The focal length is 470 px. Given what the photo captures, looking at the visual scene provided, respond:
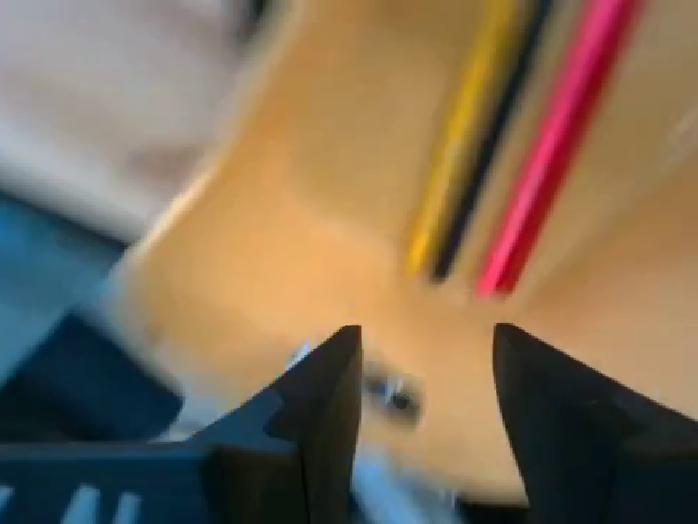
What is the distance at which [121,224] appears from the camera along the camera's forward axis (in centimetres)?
19.5

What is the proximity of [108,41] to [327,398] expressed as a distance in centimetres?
14.1

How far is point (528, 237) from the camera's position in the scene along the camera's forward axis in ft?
0.59

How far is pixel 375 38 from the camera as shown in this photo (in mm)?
144

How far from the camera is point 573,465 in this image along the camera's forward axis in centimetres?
6.7

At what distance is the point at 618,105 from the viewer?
146 mm

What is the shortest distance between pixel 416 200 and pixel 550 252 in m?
0.06

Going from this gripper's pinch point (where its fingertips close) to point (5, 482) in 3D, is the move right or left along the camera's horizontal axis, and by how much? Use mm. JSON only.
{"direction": "left", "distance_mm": 46}

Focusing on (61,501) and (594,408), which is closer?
(61,501)

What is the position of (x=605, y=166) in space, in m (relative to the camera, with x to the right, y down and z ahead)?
(0.090, -0.033, 0.158)

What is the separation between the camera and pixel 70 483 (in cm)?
3.7

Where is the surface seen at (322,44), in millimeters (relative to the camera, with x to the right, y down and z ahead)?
(-8, -67, 147)

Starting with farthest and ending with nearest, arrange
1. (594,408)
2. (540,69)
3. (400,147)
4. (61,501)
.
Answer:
(400,147), (540,69), (594,408), (61,501)

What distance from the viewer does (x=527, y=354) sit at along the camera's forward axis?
3.35 inches

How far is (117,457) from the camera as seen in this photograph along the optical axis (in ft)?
0.12

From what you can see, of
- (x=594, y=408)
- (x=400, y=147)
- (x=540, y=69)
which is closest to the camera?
(x=594, y=408)

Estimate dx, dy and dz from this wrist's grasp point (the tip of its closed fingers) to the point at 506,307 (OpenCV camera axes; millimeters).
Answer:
(51, 2, 98)

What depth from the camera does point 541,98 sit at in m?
0.15

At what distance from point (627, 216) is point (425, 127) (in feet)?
0.28

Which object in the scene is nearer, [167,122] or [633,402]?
[633,402]

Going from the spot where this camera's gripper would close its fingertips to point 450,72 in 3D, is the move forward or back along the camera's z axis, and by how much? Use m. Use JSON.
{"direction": "forward", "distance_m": 0.040}

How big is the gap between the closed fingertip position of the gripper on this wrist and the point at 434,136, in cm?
8.2

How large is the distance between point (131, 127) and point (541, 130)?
142 mm

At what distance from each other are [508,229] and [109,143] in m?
0.15

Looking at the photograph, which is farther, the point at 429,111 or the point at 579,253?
the point at 579,253

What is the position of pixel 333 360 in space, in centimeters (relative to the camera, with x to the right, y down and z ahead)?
(-0.2, 1.7, 8.4)
